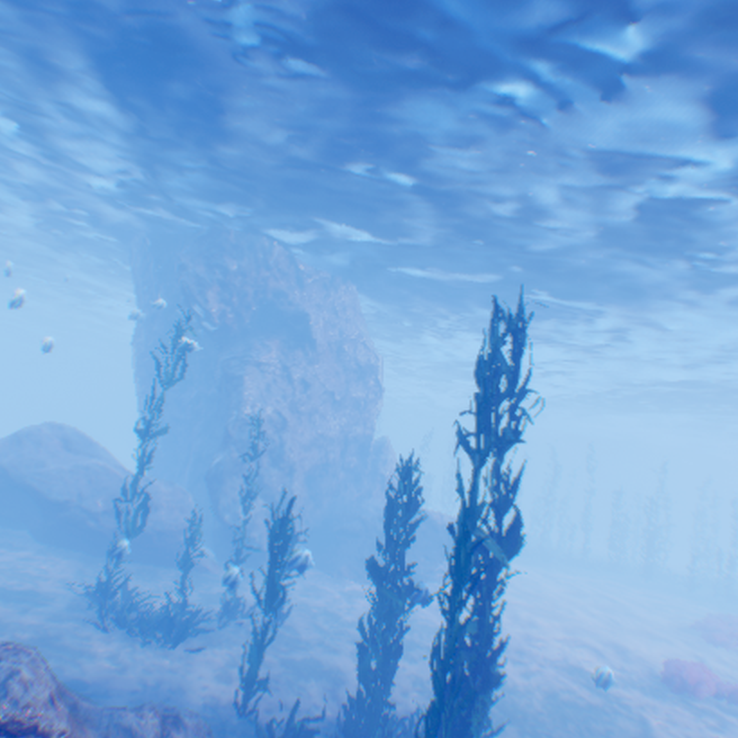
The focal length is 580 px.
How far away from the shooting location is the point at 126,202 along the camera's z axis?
22.5 m

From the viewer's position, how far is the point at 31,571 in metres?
16.5

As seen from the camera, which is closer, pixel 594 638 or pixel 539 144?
pixel 539 144

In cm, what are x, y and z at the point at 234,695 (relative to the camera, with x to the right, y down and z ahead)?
(-262, 639, 1148)

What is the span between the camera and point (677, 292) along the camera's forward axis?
20.8 meters

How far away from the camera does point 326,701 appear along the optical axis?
12273 mm

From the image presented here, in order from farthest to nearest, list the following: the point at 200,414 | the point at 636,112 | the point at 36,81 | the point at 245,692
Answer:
the point at 200,414 > the point at 36,81 > the point at 636,112 > the point at 245,692

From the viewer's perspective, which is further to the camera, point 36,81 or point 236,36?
point 36,81

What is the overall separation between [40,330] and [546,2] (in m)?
81.4

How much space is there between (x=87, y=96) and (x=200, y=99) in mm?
3387

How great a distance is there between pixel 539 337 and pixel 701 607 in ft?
57.5

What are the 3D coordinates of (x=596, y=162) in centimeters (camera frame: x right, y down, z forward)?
(549, -498, 1365)

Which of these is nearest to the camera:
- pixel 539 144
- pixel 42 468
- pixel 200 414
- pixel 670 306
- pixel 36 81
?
pixel 539 144

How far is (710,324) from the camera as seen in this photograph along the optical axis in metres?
23.7

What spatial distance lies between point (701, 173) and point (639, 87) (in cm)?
362

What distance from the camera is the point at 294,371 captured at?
23429 millimetres

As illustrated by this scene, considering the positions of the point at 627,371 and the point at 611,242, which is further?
the point at 627,371

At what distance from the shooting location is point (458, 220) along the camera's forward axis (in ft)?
60.2

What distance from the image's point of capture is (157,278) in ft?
85.5

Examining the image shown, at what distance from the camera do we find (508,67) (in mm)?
11026

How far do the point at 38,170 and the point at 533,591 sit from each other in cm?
2739

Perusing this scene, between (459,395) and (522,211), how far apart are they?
45.5 metres

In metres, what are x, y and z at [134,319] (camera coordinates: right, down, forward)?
(-8.70, -1.87, 21.53)
